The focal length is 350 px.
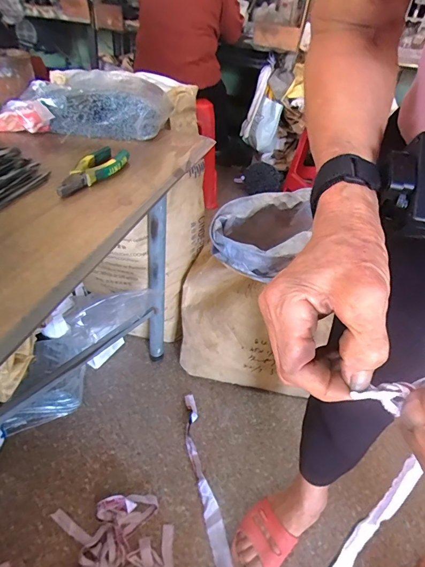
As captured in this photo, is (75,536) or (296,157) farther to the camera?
(296,157)

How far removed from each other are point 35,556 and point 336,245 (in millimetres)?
802

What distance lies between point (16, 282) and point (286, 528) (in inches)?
25.94

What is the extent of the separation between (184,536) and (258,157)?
1.992 metres

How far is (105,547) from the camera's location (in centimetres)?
66.0

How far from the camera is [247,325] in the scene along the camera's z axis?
84.7cm

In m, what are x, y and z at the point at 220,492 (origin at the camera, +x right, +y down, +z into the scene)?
(0.018, 0.449, 0.755)

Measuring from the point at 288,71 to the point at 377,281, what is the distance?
221.8cm

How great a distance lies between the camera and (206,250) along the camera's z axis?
3.061 ft

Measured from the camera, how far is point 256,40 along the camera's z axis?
5.817 ft

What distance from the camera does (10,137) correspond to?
24.72 inches

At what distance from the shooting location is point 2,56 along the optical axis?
611mm

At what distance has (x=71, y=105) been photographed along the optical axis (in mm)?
588

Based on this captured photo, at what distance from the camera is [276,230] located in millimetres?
1049

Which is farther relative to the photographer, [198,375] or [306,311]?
[198,375]

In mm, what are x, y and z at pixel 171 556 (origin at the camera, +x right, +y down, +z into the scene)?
(-76, 507, 655)

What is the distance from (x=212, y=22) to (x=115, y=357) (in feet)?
5.229

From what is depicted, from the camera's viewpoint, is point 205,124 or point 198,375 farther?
point 205,124

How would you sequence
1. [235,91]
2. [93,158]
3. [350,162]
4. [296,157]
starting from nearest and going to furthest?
[350,162], [93,158], [296,157], [235,91]

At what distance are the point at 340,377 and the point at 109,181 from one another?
0.416 metres

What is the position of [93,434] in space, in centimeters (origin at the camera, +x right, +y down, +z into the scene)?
(-28.7, 36.4, 84.6)

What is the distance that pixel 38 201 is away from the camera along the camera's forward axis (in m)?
0.431

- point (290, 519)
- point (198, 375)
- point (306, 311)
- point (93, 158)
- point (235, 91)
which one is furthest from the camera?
point (235, 91)
